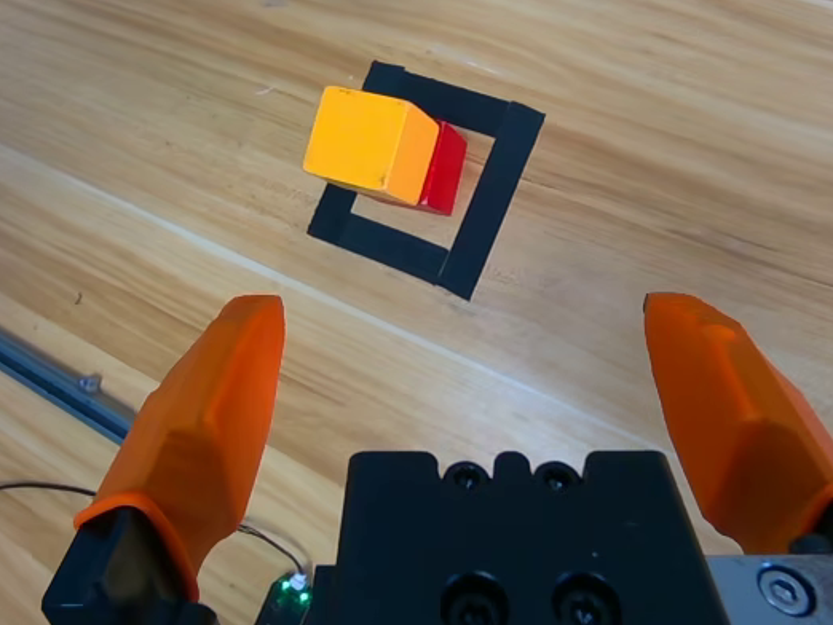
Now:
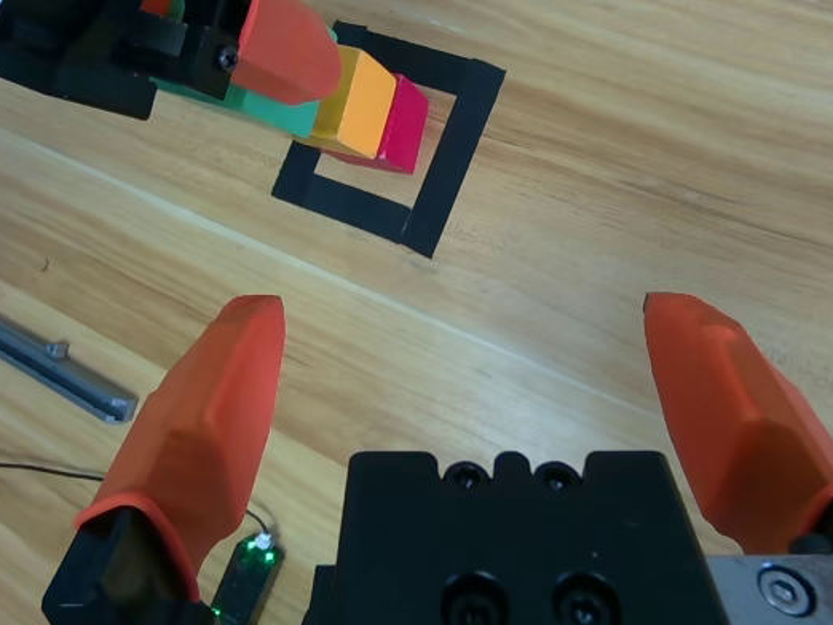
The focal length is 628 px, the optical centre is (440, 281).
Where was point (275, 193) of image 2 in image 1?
[310, 232]
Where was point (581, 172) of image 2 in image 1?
[621, 218]
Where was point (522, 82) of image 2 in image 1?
[561, 125]
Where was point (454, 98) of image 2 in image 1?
[492, 140]
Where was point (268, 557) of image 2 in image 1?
[303, 597]
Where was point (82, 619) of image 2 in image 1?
on the gripper
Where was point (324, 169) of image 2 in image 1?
[361, 209]
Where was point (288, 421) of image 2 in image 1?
[321, 460]
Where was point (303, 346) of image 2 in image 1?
[338, 385]
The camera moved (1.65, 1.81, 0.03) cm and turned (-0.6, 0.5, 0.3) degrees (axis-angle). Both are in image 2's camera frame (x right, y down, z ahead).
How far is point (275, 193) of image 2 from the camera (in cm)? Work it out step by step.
Match in image 1: (310, 232)
Lens distortion: small
Without the rotation = (310, 232) rotated by (0.6, -0.5, -0.3) degrees = (304, 226)
Shift in y = 226 − 193 = 33 px
Pixels from centre = 226 − 281 = -55 px
Depth = (focal length × move down − pixels from centre × move ahead) ÷ shift = (628 × 1.81 − (-55) × 0.03) ÷ 33 = (1136.68 − (-1.65)) ÷ 33 = 1138.33 ÷ 33 = 34.5 cm
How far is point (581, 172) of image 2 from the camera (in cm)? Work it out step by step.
Match in image 1: (621, 218)
Lens distortion: small
Without the rotation = (621, 218) rotated by (0.6, -0.5, -0.3) degrees = (615, 211)
Shift in y = 211 − 172 = 39 px
Pixels from centre = 211 − 281 = -70 px
Depth = (focal length × move down − pixels from centre × move ahead) ÷ shift = (628 × 1.81 − (-70) × 0.03) ÷ 39 = (1136.68 − (-2.1)) ÷ 39 = 1138.78 ÷ 39 = 29.2 cm
